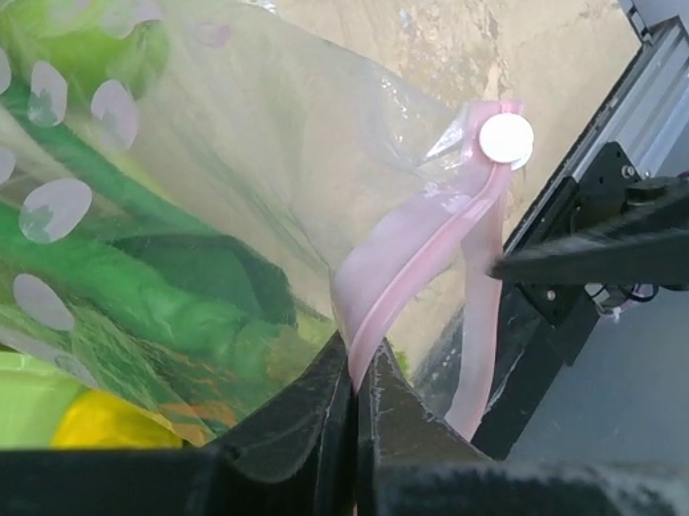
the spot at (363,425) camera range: 9.0 centimeters
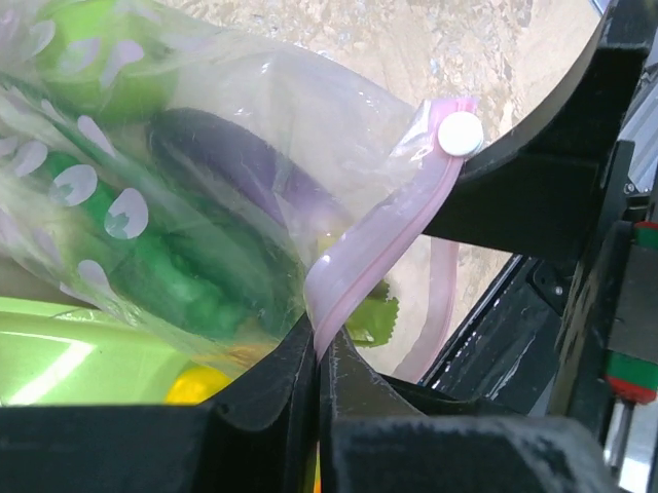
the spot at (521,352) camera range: 46.8 centimeters
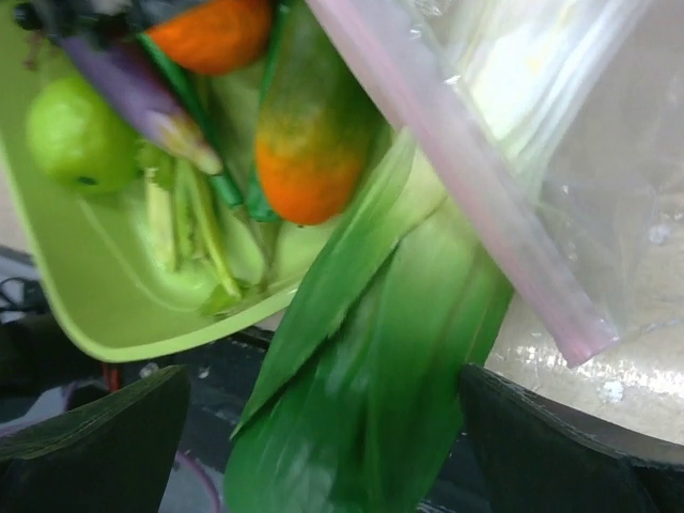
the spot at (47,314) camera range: 37.7 centimeters
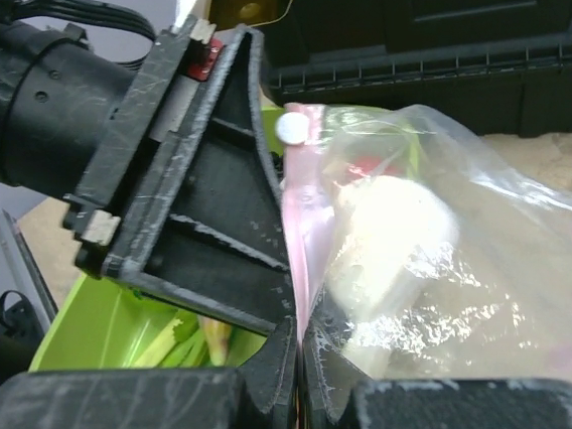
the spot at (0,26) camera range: 15.0 centimeters
